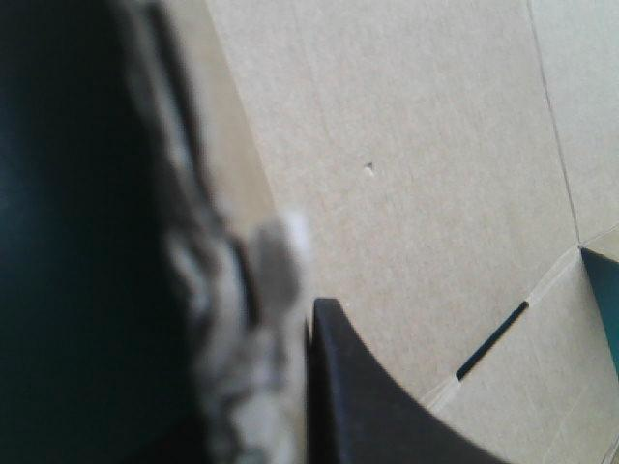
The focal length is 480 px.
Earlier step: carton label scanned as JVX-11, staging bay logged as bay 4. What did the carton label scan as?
JVX-11
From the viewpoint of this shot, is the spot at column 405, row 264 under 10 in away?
yep
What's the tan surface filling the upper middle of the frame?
It looks like a plain sheet or panel of brown cardboard, with creases and a small nick in it.
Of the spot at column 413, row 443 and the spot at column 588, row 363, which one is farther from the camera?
Farther: the spot at column 588, row 363
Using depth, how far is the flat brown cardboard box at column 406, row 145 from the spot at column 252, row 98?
Best guess: 2.8 in.
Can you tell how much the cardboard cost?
No, nothing in the photo shows what the cardboard cost.
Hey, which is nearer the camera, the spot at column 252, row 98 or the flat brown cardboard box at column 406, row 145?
The spot at column 252, row 98, by the look of it.
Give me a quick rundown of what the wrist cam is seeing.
Plain brown cardboard with fold lines and a dark narrow slot takes up much of the view. A large dark shape with a blurry, pale ragged edge covers the left side, and another dark blurry shape sits at the bottom. A bit of dark teal shows at the right edge.
